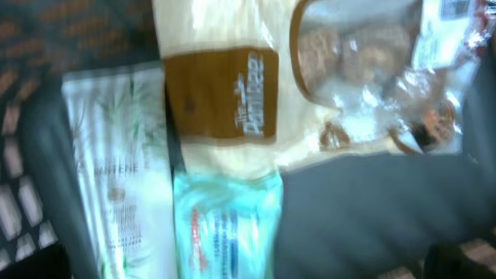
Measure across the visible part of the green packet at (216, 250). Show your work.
Physical size ≈ 7.2 cm
Edges: (178, 250), (272, 250)
Apparent size = 272 - 178 = 94 px
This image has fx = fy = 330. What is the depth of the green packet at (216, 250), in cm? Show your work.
Distance = focal length · physical size / apparent size = 330 · 7.2 / 94 = 25.3 cm
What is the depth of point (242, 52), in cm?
19.0
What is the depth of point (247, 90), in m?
0.203
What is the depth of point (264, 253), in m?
0.258
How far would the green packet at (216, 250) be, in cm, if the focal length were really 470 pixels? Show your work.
Distance = focal length · physical size / apparent size = 470 · 7.2 / 94 = 36.0 cm
